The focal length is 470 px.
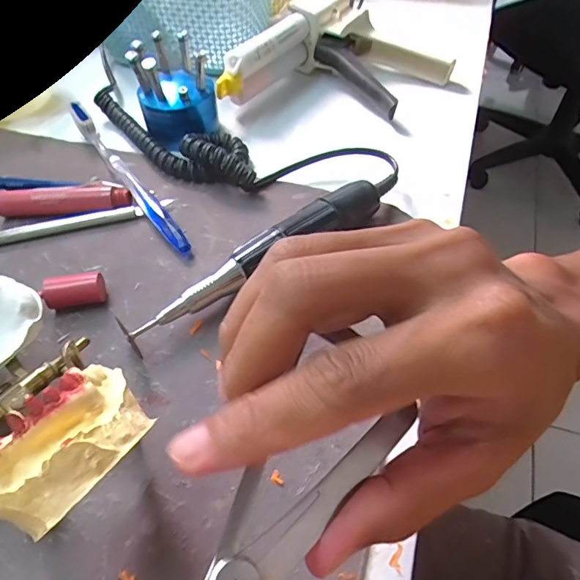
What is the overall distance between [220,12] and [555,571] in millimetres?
531

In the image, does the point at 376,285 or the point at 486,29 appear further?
the point at 486,29

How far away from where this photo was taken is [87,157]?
14.36 inches

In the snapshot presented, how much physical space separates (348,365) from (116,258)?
0.224 m

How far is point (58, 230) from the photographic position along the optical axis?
0.310 m

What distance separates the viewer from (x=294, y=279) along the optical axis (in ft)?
0.383

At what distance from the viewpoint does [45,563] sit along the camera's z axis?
0.615ft

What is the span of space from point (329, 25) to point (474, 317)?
387 millimetres

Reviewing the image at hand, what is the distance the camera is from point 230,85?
0.372 metres

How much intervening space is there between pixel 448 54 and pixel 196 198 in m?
0.398

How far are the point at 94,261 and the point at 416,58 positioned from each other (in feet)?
1.101

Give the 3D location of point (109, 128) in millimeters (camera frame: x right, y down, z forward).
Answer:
(-151, -135, 392)

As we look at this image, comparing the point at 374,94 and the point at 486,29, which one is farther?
the point at 486,29

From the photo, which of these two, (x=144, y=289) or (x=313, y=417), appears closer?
(x=313, y=417)

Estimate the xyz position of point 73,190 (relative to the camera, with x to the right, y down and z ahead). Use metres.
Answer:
(-0.144, -0.066, 0.312)

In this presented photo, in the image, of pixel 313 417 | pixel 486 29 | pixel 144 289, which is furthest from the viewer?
pixel 486 29

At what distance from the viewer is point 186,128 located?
0.363 metres

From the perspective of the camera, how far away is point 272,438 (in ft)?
0.366

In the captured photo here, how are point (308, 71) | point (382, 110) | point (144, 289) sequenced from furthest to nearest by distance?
point (308, 71), point (382, 110), point (144, 289)

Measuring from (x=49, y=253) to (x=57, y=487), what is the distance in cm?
20.0

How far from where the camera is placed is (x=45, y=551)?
190 millimetres

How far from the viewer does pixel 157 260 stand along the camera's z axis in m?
0.293

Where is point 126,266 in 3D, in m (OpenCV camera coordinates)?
(-0.102, -0.015, 0.291)
